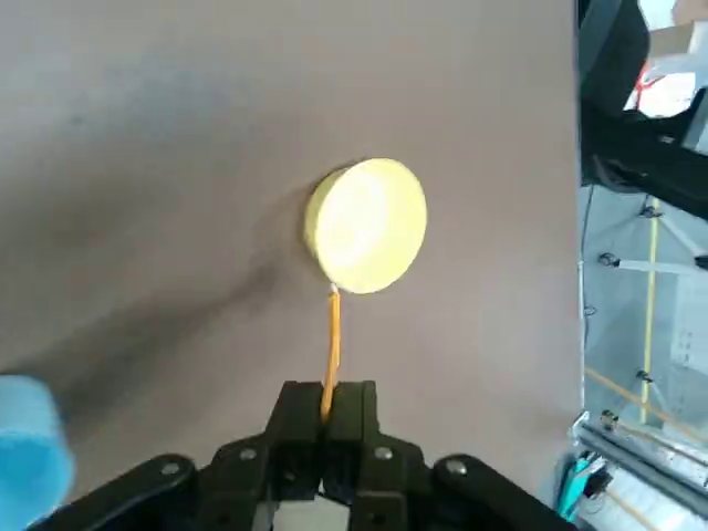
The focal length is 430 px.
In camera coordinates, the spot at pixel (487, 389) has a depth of 63.9 cm.
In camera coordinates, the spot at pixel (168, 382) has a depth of 35.7 cm.
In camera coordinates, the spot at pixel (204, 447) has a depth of 39.3 cm.
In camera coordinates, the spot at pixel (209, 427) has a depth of 39.1 cm.
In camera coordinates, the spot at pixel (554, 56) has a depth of 51.8 cm.
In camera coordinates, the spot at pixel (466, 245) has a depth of 52.2 cm.
